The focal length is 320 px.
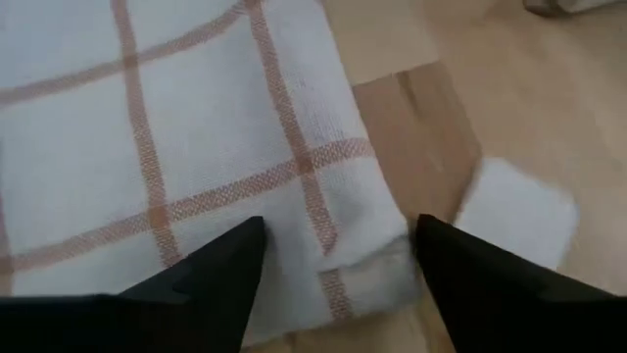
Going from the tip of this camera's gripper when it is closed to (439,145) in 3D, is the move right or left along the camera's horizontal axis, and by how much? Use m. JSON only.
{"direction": "right", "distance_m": 0.034}

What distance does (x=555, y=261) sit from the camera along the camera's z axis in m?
0.104

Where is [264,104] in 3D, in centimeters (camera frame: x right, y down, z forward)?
(-1.8, -2.7, 11.7)

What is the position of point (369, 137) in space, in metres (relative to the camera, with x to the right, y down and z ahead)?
(0.020, -0.014, 0.114)

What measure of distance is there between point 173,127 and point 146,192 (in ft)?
0.083

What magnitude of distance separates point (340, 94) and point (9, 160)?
125 mm

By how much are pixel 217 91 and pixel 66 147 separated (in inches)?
2.35

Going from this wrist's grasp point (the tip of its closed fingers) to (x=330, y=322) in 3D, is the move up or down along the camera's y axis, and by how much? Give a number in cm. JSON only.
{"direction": "down", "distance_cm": 2.8}

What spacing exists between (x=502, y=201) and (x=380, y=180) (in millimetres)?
43

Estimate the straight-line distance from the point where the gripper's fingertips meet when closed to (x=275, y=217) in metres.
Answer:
0.024

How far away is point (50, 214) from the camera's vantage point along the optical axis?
11.2 centimetres

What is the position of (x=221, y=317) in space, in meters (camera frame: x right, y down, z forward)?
(-0.020, 0.030, 0.068)

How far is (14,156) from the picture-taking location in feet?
0.384

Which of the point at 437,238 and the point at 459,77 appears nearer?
the point at 437,238

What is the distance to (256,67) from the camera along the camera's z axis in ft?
0.393

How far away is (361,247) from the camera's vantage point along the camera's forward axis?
103mm

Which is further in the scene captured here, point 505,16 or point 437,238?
point 505,16

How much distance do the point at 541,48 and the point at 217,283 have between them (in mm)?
138

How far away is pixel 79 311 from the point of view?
1.29 inches

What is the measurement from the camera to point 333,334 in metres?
0.102

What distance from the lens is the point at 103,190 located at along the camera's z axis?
0.113 metres

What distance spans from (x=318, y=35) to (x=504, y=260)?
9.8 cm

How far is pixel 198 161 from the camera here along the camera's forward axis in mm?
114

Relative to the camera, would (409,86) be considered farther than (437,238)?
Yes

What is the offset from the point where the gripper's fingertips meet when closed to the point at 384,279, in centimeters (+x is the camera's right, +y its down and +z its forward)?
(1.3, 1.5, -0.6)
